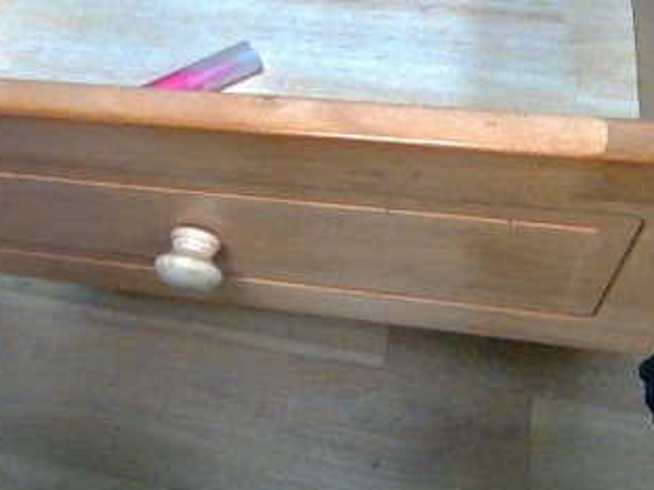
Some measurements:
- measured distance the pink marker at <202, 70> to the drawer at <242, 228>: 10.9 centimetres
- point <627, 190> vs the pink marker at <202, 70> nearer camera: point <627, 190>
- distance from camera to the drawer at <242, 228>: 29.7 centimetres
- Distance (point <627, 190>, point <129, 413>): 47.1 centimetres
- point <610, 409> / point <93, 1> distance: 44.2 centimetres
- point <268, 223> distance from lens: 29.0 centimetres
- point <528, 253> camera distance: 28.3 centimetres
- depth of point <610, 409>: 61.6 centimetres
